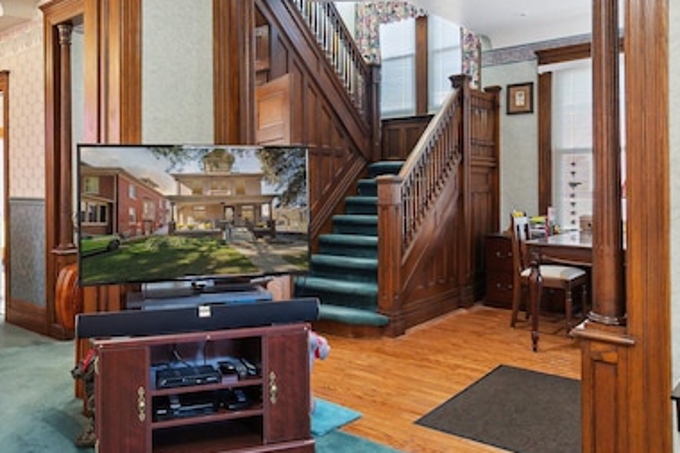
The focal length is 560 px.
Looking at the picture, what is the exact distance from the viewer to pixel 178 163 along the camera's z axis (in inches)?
92.5

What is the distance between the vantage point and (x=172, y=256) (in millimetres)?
2377

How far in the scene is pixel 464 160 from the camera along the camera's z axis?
5.57 metres

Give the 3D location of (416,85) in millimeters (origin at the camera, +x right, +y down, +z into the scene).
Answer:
(920, -1776, 7100)

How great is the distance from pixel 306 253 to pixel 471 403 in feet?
4.43

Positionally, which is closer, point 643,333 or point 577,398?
point 643,333

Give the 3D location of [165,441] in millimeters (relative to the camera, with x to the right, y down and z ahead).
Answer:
(-754, 917, 2383)

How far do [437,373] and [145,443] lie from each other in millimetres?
2062

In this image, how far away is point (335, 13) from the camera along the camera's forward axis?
608 cm

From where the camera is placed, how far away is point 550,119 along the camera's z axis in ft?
19.6

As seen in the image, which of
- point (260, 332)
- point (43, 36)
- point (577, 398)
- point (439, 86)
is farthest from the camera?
point (439, 86)

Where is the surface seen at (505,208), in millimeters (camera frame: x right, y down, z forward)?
(1745, -206, 6306)

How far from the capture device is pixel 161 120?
282 centimetres

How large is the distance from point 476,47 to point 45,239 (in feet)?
15.8

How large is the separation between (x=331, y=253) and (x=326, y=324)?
95 centimetres

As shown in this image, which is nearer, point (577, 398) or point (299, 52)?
point (577, 398)

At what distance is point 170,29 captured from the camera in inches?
112

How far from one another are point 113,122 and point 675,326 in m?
2.45

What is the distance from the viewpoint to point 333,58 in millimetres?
6056

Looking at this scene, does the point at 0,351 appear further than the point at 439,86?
No

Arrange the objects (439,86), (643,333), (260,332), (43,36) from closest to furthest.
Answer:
(643,333) < (260,332) < (43,36) < (439,86)

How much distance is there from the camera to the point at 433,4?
517cm

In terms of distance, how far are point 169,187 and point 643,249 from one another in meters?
1.76
